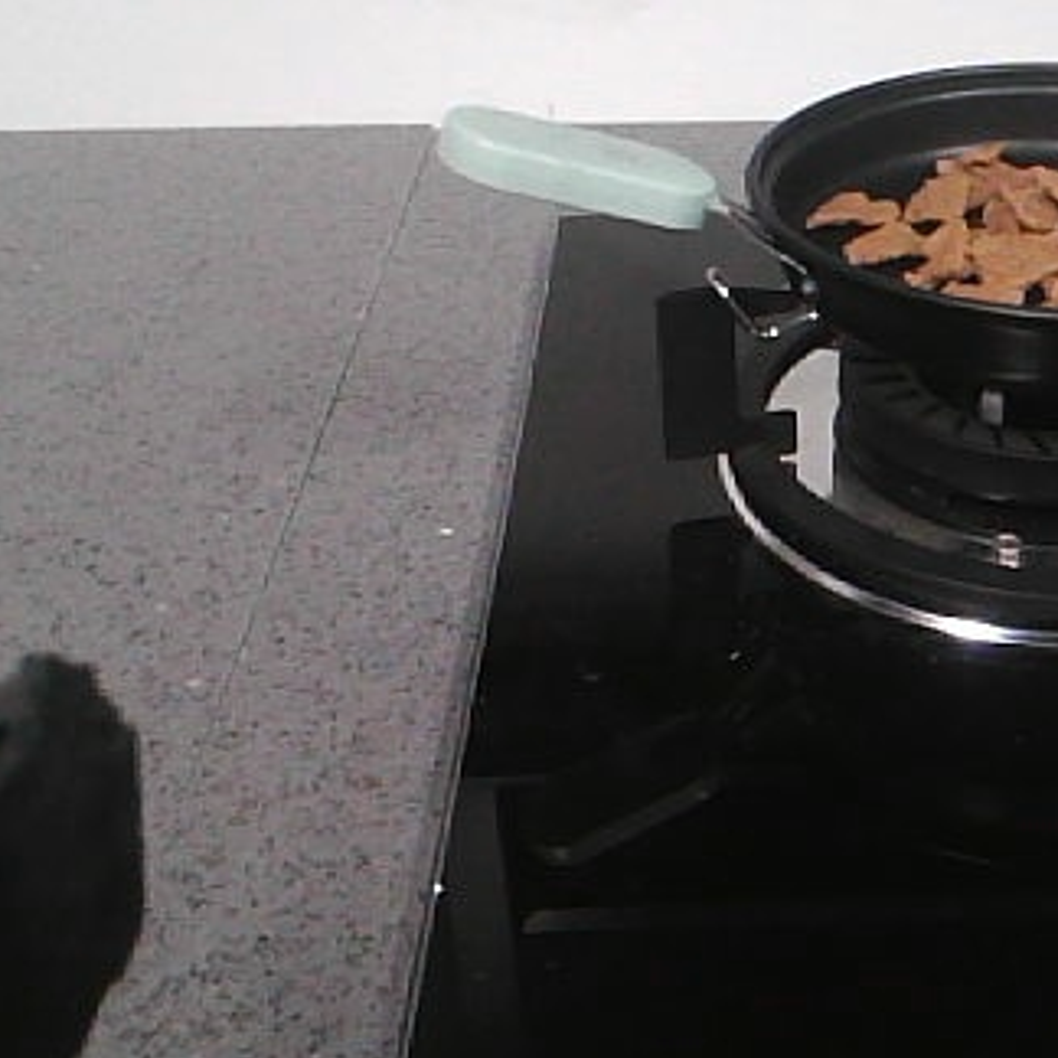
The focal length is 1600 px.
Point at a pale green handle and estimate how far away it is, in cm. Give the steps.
Pixel: (517, 155)
Opposite edges: (443, 133), (718, 202)
Apparent size = sqrt((718 - 443)^2 + (202 - 133)^2) = 284 px
Actual size: about 6.4 cm
Distance = focal length * actual size / apparent size = 1600 * 6.4 / 284 = 36.1 cm
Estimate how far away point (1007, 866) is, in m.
0.33
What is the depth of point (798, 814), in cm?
34.2
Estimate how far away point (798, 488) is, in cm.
41.8
